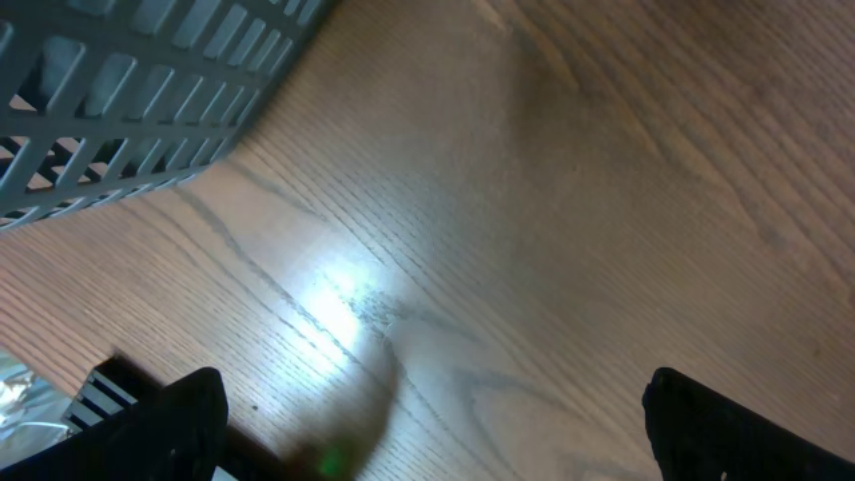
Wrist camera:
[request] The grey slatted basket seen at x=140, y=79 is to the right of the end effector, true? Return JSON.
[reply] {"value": false}
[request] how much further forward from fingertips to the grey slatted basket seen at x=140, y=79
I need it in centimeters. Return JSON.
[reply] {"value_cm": 10.6}
